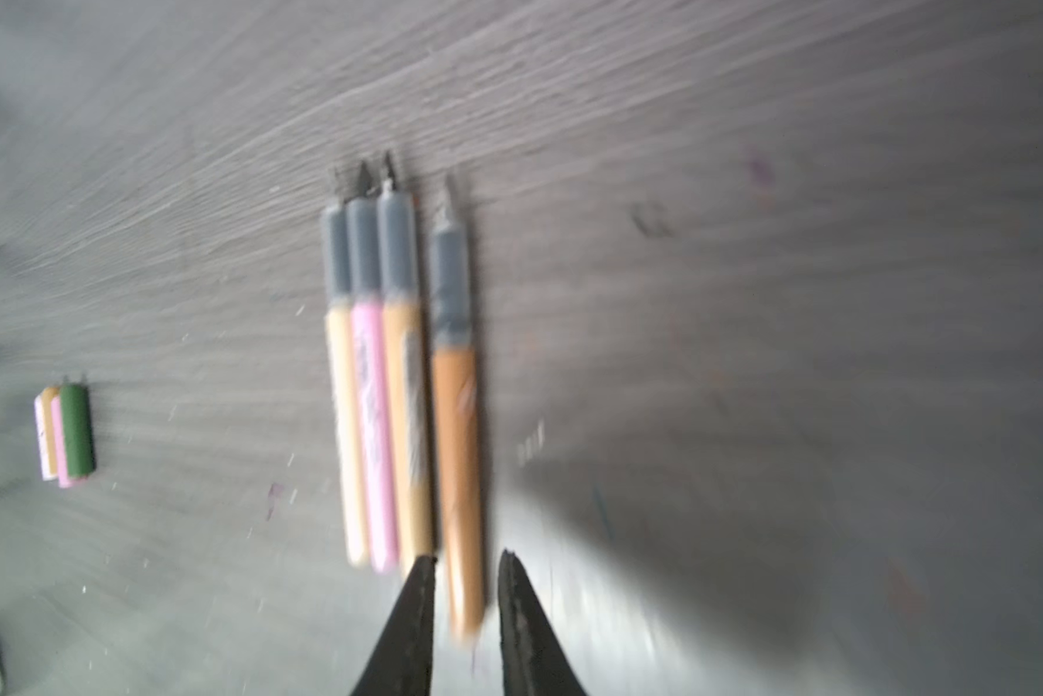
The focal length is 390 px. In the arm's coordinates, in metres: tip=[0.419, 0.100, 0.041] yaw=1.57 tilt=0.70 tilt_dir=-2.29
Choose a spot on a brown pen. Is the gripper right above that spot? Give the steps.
Brown pen: pixel (458, 450)
Where the gripper would land: (511, 531)
Offset right in the picture ≈ -0.013 m
Offset up in the picture ≈ 0.022 m
Picture right, in the arm's axes = (cos(yaw), sin(yaw)) = (cos(1.57), sin(1.57)) = (0.001, 1.000)
Picture up, in the arm's axes = (-sin(yaw), cos(yaw)) = (-1.000, 0.001)
Move = offset right × picture right + offset up × picture up = -0.013 × (0.001, 1.000) + 0.022 × (-1.000, 0.001) = (-0.022, -0.013) m
Target = tip + move = (0.419, 0.100) + (-0.022, -0.013) = (0.397, 0.087) m
Distance to move = √((-0.022)² + (-0.013)²) = 0.026 m
Lined up (within 0.02 m)? 0.026 ≥ 0.02, so no
